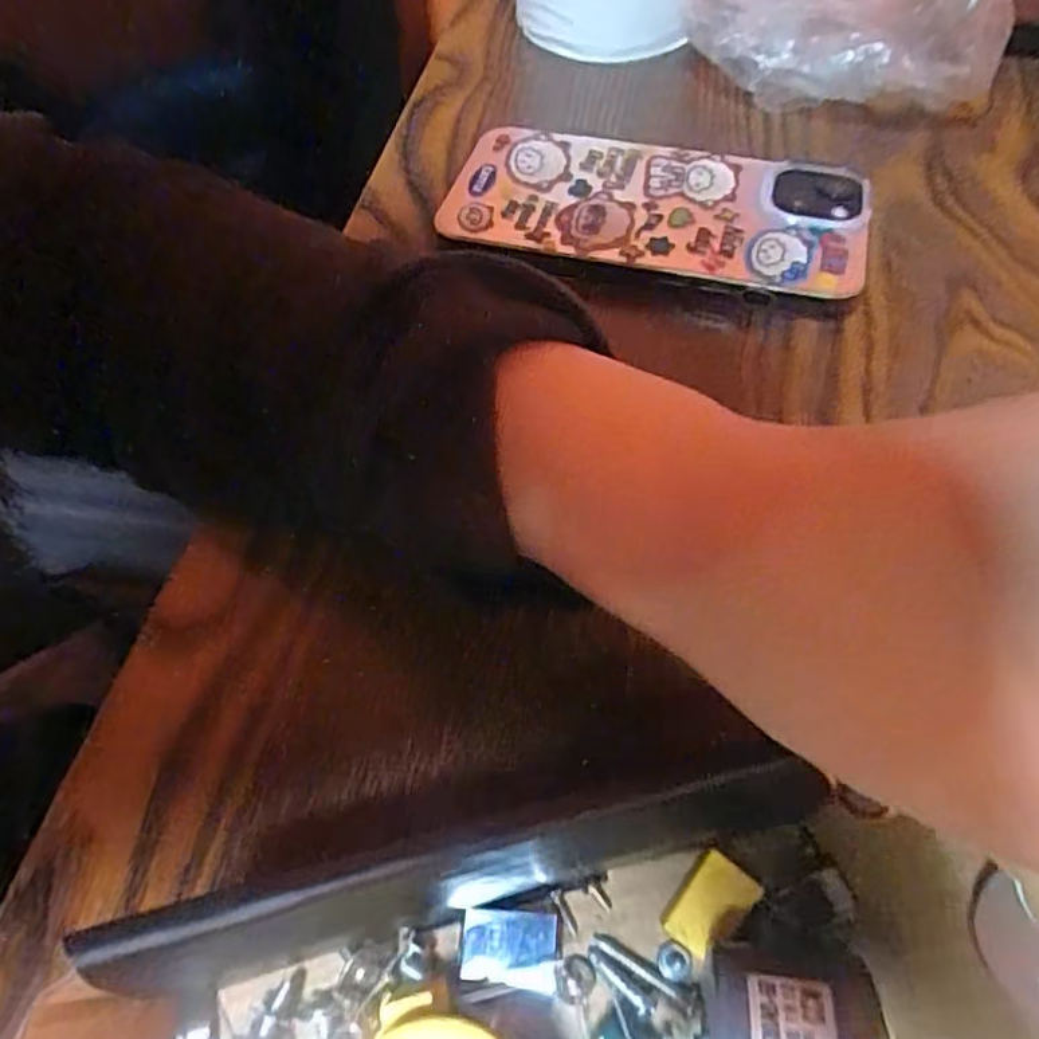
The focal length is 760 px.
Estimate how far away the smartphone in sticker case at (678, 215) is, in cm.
25.7
